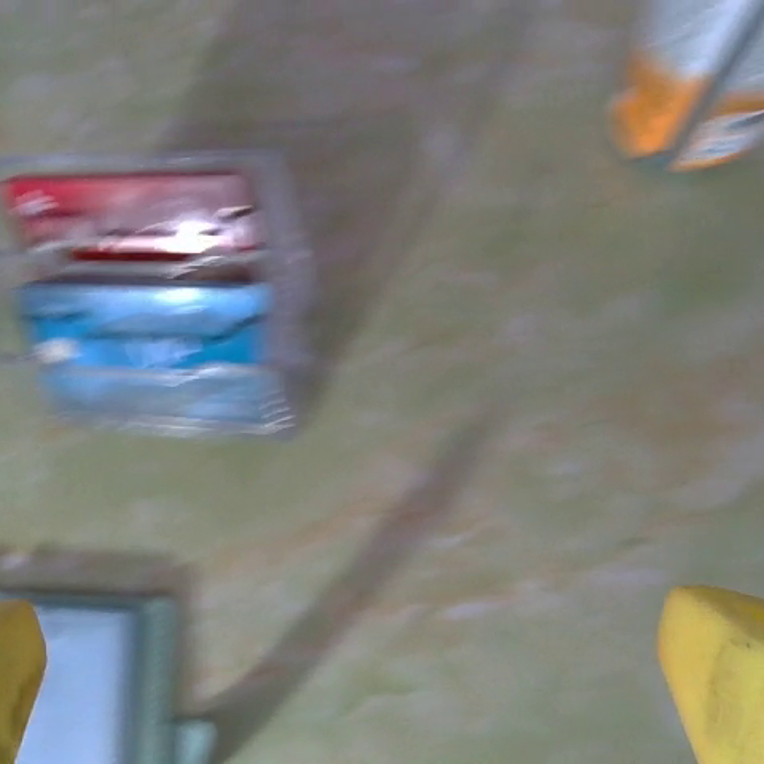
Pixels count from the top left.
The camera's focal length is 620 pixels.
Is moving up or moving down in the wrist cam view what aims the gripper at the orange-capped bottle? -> Up.
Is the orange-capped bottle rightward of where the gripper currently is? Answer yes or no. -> Yes.
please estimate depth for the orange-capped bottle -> About 17.4 cm.
